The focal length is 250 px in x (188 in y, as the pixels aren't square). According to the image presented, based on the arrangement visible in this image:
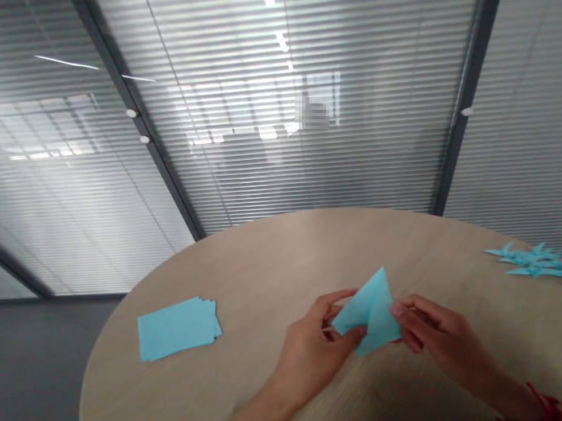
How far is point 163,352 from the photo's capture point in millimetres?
352

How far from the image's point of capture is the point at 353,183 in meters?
1.747

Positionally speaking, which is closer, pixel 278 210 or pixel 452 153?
pixel 452 153

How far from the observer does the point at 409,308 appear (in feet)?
0.823

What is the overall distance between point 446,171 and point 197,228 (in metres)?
1.109

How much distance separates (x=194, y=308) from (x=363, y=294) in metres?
0.317

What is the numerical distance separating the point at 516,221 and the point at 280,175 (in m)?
1.517

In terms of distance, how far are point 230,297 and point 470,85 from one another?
1059mm

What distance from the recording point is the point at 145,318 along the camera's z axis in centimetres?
42.7

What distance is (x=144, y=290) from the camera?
1.715 feet

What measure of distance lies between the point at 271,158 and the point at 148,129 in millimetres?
1358

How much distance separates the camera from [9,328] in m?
1.274

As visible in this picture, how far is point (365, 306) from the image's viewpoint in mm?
259

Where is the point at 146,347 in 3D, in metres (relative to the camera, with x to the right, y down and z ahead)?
(-0.197, 0.268, 0.366)

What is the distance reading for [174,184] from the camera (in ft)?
3.525

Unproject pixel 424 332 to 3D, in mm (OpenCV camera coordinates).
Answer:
(139, 157, 220)

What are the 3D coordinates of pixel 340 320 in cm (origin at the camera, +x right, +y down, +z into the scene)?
(6.7, 16.4, 26.4)

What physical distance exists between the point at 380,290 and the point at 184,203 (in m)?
1.005

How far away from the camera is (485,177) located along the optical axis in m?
0.966

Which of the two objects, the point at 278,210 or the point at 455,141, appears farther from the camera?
the point at 278,210
